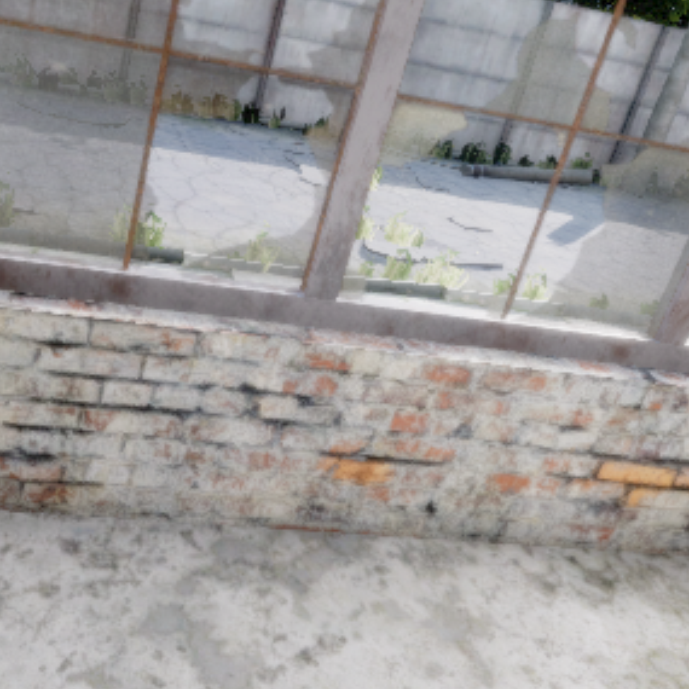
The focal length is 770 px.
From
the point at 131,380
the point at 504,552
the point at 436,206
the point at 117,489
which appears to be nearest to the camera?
the point at 131,380

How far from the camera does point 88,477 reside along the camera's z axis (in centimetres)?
238

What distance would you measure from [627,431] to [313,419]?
1132 millimetres

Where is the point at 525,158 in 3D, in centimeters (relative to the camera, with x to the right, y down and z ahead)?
(400, -437, 1867)

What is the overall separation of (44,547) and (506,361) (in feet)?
5.16

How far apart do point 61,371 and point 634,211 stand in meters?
16.9

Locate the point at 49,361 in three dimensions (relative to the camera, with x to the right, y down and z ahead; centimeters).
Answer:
(-86, 5, 215)

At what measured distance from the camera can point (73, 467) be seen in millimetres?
2345

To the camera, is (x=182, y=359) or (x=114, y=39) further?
(x=114, y=39)

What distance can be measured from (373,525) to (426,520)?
19cm

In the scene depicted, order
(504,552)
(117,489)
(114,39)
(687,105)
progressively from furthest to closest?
(687,105)
(114,39)
(504,552)
(117,489)

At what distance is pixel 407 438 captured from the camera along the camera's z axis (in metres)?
2.70

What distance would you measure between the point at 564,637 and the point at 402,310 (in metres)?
1.11

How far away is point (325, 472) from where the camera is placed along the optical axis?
2.66m

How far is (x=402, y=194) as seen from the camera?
1349 centimetres

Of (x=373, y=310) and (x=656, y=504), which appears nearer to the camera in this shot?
(x=373, y=310)

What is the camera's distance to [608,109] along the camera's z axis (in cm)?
1960

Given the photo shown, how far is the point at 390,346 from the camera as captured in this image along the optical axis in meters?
2.55

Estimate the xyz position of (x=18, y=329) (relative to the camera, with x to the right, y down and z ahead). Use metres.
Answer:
(-0.92, -0.04, 2.07)

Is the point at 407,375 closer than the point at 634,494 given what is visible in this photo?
Yes

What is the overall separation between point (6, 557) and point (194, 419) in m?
0.68

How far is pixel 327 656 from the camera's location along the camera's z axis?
2311 mm

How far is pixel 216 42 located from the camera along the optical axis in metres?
15.7
